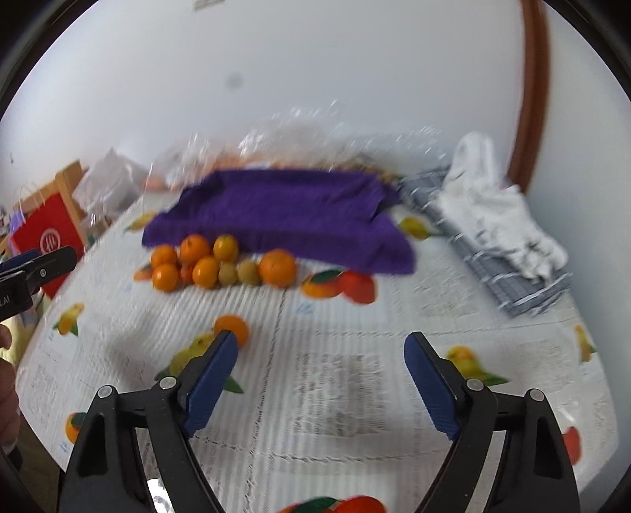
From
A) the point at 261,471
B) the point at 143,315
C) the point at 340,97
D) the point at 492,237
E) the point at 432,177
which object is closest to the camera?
the point at 261,471

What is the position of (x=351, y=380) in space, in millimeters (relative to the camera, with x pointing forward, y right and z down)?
(186, 27, 93)

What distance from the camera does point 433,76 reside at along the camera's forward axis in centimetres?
36.6

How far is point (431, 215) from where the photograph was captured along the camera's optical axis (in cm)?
34.9

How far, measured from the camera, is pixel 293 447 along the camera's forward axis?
0.143m

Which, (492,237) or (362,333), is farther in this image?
(492,237)

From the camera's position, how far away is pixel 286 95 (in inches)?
17.29

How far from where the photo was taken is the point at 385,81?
15.61 inches

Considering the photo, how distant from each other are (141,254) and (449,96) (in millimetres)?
688

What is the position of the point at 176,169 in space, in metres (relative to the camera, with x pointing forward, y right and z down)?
(0.437, -0.316, -0.217)

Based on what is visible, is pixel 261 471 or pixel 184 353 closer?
pixel 261 471

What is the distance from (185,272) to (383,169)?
412 millimetres

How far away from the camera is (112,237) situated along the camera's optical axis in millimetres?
341

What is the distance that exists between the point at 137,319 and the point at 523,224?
0.513 metres

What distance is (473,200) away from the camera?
0.988ft

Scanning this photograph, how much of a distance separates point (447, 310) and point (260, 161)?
43.7cm

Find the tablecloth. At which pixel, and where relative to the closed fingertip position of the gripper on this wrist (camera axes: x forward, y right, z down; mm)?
(335, 394), offset (47, 12, 65)

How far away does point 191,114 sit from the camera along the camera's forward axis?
46.7 cm
